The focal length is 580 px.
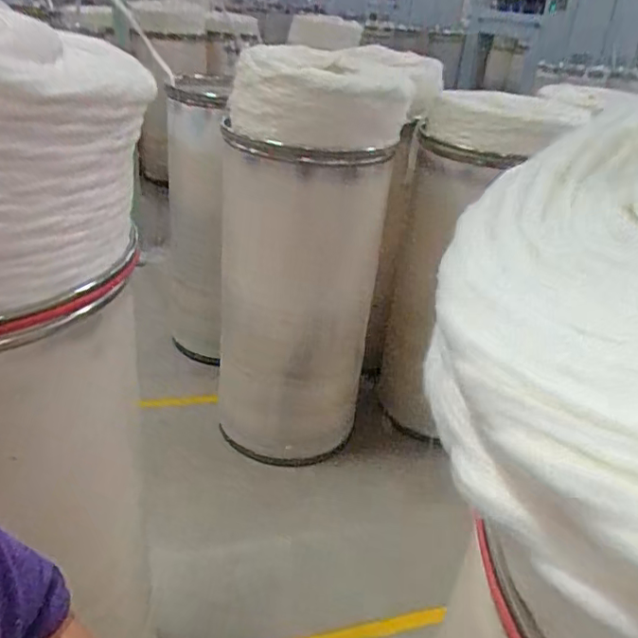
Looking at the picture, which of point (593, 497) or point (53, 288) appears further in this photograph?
point (53, 288)

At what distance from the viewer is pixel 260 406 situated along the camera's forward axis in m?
1.944

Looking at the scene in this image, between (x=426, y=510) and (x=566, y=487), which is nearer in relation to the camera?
(x=566, y=487)

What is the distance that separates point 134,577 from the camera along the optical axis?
1063 mm

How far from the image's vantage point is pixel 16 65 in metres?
0.555

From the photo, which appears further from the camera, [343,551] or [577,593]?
[343,551]

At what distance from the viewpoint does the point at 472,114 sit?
5.561 ft

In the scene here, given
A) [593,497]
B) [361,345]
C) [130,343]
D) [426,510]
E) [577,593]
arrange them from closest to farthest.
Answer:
[593,497]
[577,593]
[130,343]
[361,345]
[426,510]

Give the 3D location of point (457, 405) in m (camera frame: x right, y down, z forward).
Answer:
(0.071, 0.044, 0.296)

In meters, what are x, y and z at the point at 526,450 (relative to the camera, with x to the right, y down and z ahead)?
(0.082, 0.052, 0.229)

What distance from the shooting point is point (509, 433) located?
23.7cm

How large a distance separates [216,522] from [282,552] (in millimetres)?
222

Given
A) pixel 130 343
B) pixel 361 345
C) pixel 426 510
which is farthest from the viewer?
pixel 426 510

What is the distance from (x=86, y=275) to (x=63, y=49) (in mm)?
292

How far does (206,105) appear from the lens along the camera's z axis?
184.9 centimetres

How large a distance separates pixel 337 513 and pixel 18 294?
1494mm

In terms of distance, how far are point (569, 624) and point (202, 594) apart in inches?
55.44

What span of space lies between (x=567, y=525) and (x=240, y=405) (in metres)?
1.802

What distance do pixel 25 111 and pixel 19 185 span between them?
7.4 cm

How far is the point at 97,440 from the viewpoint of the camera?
985 millimetres

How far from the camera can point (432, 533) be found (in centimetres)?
187.0

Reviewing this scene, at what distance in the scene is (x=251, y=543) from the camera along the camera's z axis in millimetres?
1748

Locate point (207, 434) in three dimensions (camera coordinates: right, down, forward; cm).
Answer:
(-38.0, 39.3, 198.8)
